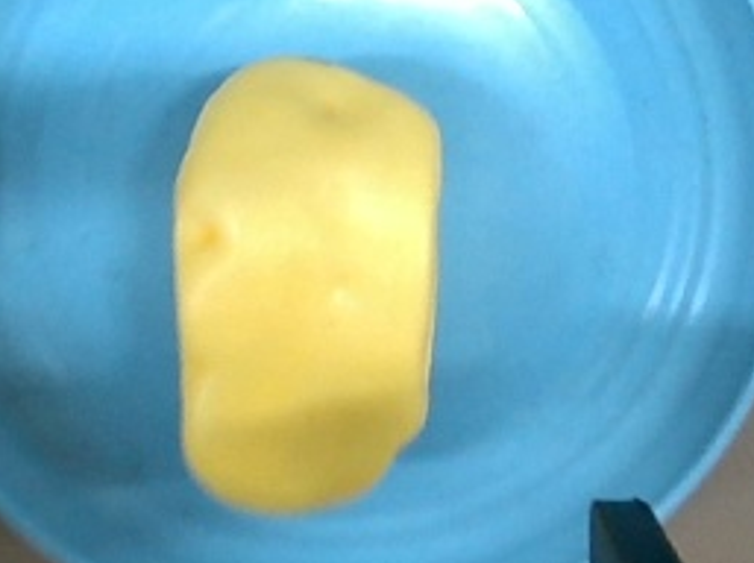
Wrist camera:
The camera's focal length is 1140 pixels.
Lengthwise, the potato seen at column 309, row 282 comes in at around 3.6 in.
The true width of the potato seen at column 309, row 282 is 2.0 in.
